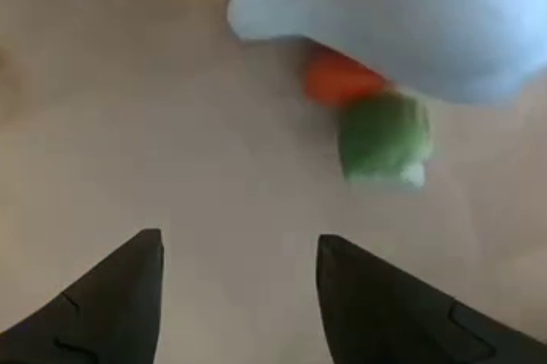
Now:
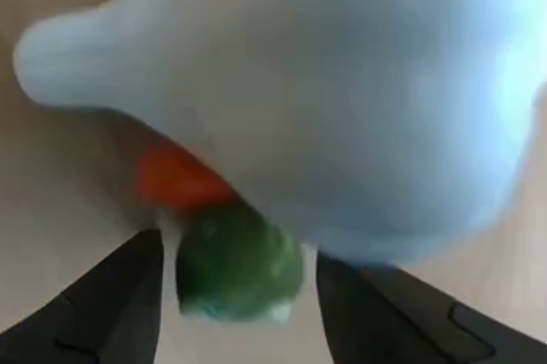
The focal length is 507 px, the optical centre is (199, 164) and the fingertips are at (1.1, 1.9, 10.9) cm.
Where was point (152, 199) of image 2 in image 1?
[319, 97]
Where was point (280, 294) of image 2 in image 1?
[415, 159]
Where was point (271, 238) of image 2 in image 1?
[407, 115]
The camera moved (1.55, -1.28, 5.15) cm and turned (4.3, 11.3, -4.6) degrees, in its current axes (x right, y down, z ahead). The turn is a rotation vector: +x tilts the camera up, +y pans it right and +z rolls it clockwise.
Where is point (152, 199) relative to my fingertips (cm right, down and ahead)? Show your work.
Match in image 1: (319, 97)
Lens distortion: small
Without the rotation = (319, 97) rotated by (-4.3, -11.3, 4.6) degrees = (220, 142)
Shift in x = 220 − 152 = 68 px
Pixels from centre = 220 − 199 = 21 px
Depth = (focal length × move right − pixels from centre × move ahead) ÷ shift = (507 × 1.55 − 21 × 5.15) ÷ 68 = (785.85 − 108.15) ÷ 68 = 677.7 ÷ 68 = 10.0 cm
Right of the camera = (x − centre x) × depth ÷ focal length = (152 − 199) × 10.0 ÷ 507 = -0.9 cm
Down from the camera = (y − centre y) × depth ÷ focal length = (199 − 164) × 10.0 ÷ 507 = 0.7 cm
From the fingertips = (right, down, depth) − fingertips = (-0.9, 0.7, 10.0) − (1.1, 1.9, 10.9) = (-2.0, -1.2, -0.9) cm
Between the fingers? maybe
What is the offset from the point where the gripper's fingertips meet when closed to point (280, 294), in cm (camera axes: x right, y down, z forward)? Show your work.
Match in image 1: (415, 159)
Lens distortion: small
Without the rotation = (415, 159) rotated by (-4.3, -11.3, 4.6) degrees = (303, 209)
Shift in y = 209 − 294 = -85 px
Pixels from centre = 209 − 164 = 45 px
Depth = (focal length × move down − pixels from centre × move ahead) ÷ shift = (507 × (-1.28) − 45 × 5.15) ÷ (-85) = (-648.96 − 231.75) ÷ (-85) = -880.71 ÷ (-85) = 10.4 cm
Right of the camera = (x − centre x) × depth ÷ focal length = (280 − 199) × 10.4 ÷ 507 = 1.7 cm
Down from the camera = (y − centre y) × depth ÷ focal length = (294 − 164) × 10.4 ÷ 507 = 2.7 cm
From the fingertips = (right, down, depth) − fingertips = (1.7, 2.7, 10.4) − (1.1, 1.9, 10.9) = (0.6, 0.8, -0.5) cm
Between the fingers? yes
